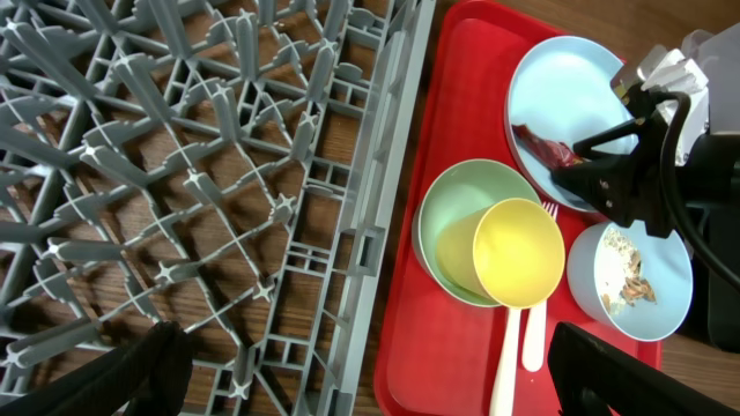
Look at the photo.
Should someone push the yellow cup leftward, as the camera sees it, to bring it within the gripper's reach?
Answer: yes
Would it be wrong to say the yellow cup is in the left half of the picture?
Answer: yes
